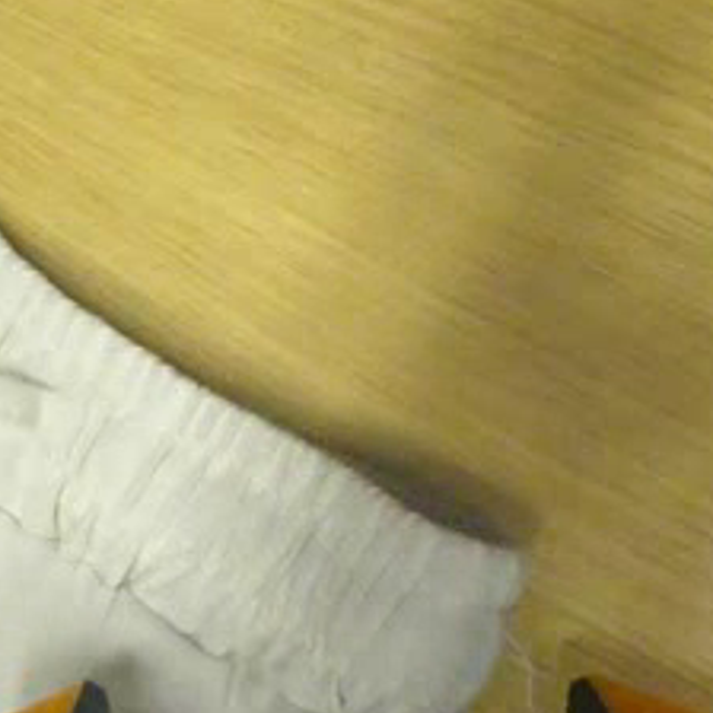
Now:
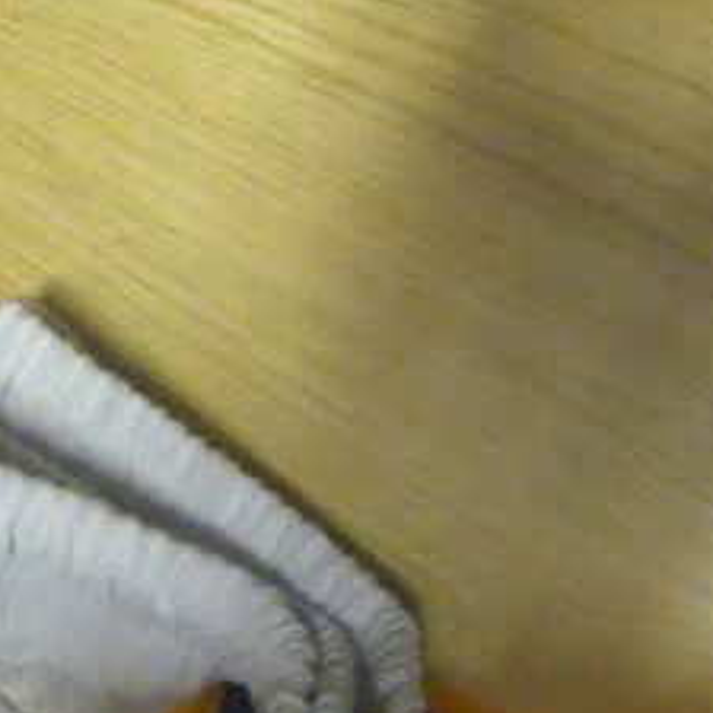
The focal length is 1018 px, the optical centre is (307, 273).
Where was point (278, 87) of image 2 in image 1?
out of view
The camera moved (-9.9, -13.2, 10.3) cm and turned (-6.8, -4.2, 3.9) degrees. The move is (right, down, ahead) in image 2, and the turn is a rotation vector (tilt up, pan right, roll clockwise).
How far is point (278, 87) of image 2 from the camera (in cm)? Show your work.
Same point in image 1: out of view, so can't triangulate
Depth ≈ 17.8 cm
